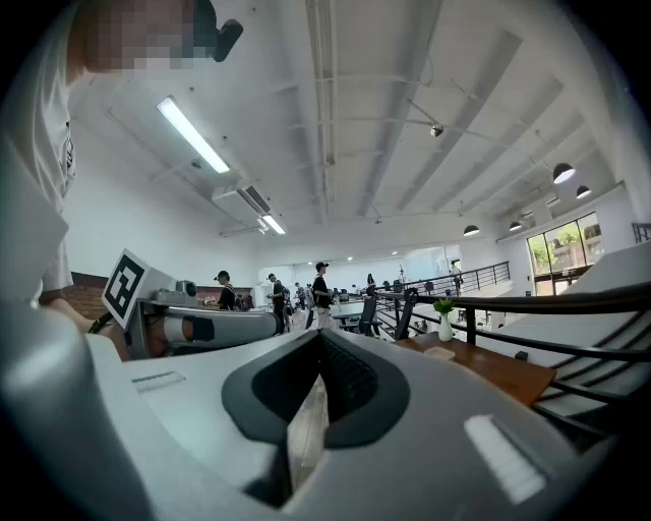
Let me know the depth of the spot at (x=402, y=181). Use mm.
around 3775 mm
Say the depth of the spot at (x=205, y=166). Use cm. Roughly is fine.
around 208 cm
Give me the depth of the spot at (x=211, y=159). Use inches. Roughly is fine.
around 60 in
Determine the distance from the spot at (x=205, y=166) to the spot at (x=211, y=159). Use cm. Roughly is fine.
around 87 cm
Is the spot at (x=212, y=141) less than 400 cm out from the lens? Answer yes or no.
yes
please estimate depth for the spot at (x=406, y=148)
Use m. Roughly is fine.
around 2.64 m
